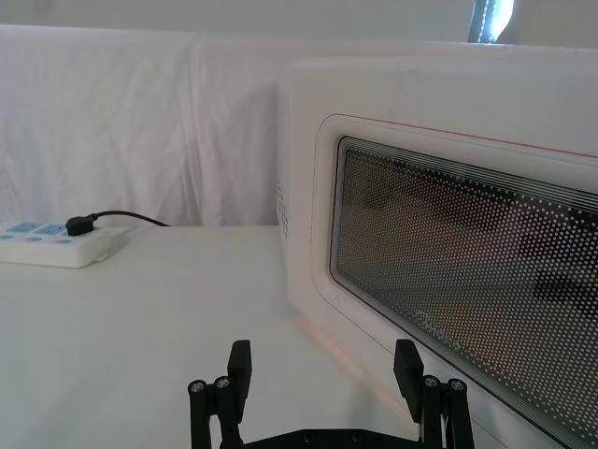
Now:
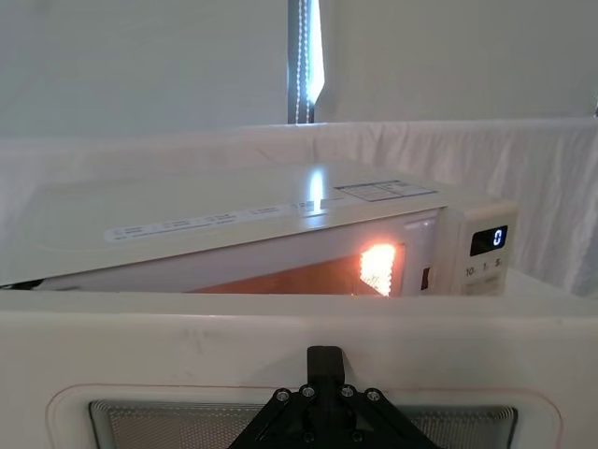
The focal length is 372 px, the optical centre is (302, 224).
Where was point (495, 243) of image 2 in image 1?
out of view
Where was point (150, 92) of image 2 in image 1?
[349, 18]
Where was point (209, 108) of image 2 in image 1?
[396, 36]
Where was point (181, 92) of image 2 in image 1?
[374, 19]
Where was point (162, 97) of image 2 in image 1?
[357, 24]
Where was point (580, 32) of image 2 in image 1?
out of view
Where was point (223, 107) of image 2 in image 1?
[408, 36]
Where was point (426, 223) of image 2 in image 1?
out of view
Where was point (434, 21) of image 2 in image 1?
out of view
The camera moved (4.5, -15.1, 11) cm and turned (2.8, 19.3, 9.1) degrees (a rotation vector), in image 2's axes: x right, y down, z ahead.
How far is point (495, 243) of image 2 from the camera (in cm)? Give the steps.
Match in image 1: out of view, so can't triangulate
Depth by eye ≈ 36.0 cm
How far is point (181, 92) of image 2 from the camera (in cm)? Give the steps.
Match in image 1: (374, 19)
Lens distortion: small
With the camera's turn undone = (374, 19) rotated by (-2.8, -19.3, -9.1) degrees = (216, 42)
Disparity in y = 42 - 92 = -50 px
Pixels from centre = 42 - 224 = -182 px
Depth = (focal length · move down - pixels from centre · move ahead) / disparity = (372 · (-15.1) - (-182) · 11) / (-50) = (-5617.2 - (-2002)) / (-50) = -3615.2 / (-50) = 72.3 cm
